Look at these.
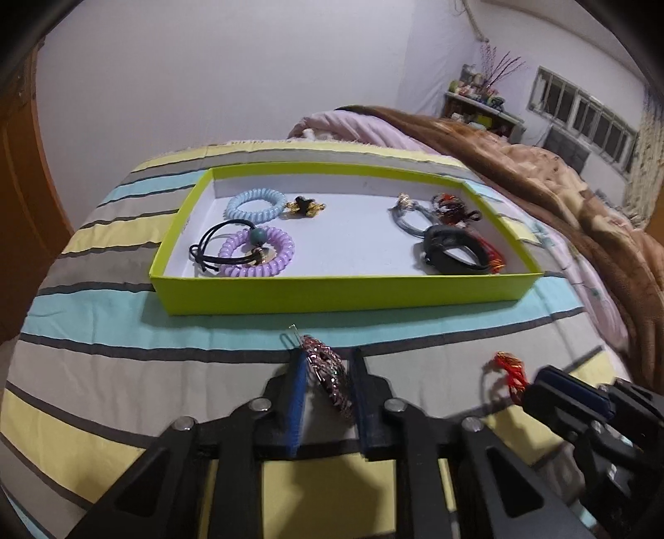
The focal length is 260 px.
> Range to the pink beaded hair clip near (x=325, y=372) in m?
About 0.122 m.
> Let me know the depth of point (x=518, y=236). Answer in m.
About 0.240 m.
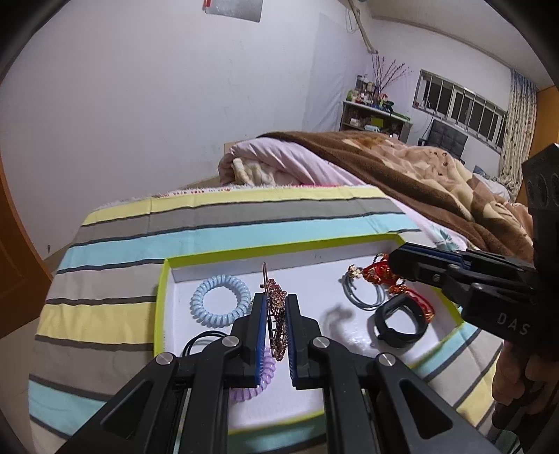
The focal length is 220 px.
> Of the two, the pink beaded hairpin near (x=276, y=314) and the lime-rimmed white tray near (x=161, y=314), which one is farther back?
The lime-rimmed white tray.
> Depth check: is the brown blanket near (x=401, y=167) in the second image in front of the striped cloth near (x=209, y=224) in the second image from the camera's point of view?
No.
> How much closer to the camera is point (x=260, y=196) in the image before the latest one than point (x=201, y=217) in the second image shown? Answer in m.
0.060 m.
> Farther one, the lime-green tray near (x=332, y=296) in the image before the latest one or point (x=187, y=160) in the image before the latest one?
Point (x=187, y=160) in the image before the latest one.
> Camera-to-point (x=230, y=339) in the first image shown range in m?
About 0.133 m.
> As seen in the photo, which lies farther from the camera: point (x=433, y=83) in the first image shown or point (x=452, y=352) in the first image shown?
Point (x=433, y=83) in the first image shown.
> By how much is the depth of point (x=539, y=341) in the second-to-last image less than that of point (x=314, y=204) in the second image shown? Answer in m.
0.193 m.
